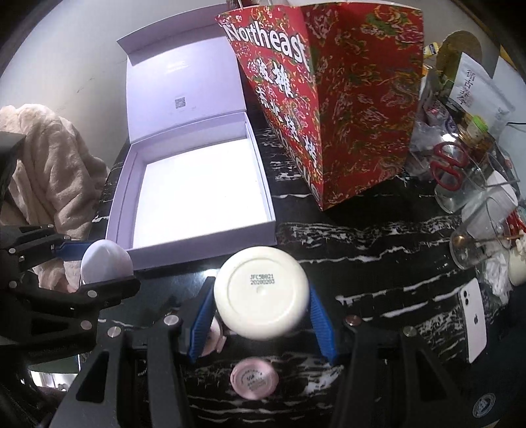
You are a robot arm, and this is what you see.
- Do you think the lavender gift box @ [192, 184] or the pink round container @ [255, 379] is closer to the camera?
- The pink round container is the nearer one.
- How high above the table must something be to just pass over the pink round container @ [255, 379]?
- Its top is 2.3 centimetres up.
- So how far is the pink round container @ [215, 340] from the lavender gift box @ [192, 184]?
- Around 23.1 centimetres.
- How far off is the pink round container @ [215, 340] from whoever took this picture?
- Around 18.7 centimetres.
